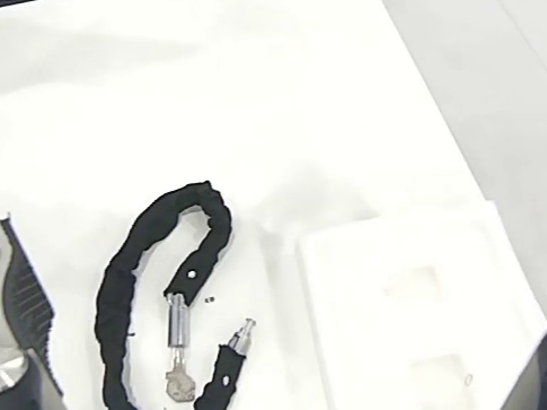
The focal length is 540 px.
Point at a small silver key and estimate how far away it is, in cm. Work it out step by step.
Position in the image: (177, 384)
Opposite edges: (181, 296), (181, 402)
Apparent span = 402 − 296 = 106 px
Actual span ≈ 9.6 cm
Depth = focal length × actual span / apparent span = 540 × 9.6 / 106 = 48.9 cm
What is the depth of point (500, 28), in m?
1.576
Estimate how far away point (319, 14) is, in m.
0.715
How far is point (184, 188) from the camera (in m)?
0.565
